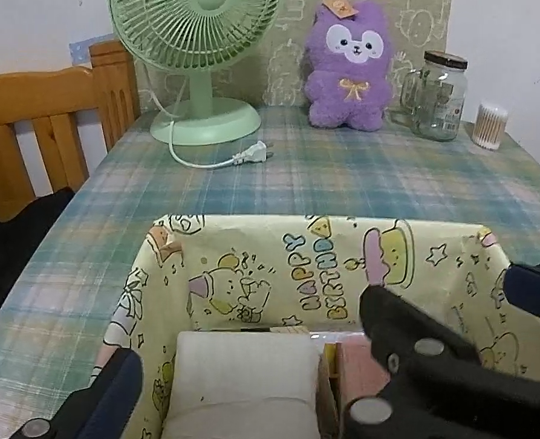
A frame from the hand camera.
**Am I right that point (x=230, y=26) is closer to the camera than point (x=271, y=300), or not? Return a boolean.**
false

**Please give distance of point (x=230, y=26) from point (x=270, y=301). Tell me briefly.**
As the crow flies, point (x=230, y=26) to point (x=270, y=301) is 338 mm.

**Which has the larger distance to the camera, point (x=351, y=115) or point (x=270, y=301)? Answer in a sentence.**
Between point (x=351, y=115) and point (x=270, y=301), the one lying at greater depth is point (x=351, y=115).

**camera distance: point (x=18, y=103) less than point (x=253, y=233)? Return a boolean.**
false

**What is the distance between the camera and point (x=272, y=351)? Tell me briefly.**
Judging by eye, point (x=272, y=351) is 169 mm from the camera.

